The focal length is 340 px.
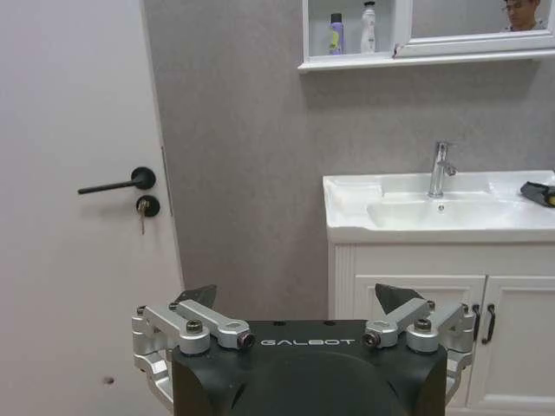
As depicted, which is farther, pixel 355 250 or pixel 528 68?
pixel 528 68

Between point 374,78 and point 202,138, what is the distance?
1.203ft

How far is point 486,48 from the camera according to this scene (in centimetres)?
58.2

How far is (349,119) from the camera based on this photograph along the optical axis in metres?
0.687

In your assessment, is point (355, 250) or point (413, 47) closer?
point (355, 250)

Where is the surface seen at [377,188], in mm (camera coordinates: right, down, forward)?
(200, -47, 691)

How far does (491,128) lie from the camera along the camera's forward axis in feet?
2.181

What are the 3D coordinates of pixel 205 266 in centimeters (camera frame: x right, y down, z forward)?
(-17.2, 12.9, 80.5)

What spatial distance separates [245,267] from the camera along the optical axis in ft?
2.603

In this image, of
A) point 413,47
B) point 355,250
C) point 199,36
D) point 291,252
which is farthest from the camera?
point 291,252

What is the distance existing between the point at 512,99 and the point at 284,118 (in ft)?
1.433

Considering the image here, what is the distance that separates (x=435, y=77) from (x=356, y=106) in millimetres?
155

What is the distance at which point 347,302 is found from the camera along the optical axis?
0.509 meters

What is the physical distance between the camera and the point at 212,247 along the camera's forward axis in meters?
0.790

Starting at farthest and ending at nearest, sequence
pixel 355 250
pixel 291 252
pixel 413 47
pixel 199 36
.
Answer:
pixel 291 252 → pixel 199 36 → pixel 413 47 → pixel 355 250

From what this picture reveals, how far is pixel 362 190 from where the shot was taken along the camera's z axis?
26.99 inches

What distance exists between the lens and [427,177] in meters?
0.682

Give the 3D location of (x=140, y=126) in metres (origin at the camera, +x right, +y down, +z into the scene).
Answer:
(-0.189, -0.117, 0.466)

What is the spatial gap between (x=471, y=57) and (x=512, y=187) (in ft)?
0.852

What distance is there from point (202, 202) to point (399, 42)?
49.8 cm

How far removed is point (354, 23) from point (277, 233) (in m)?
0.443

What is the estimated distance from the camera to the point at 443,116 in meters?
0.668
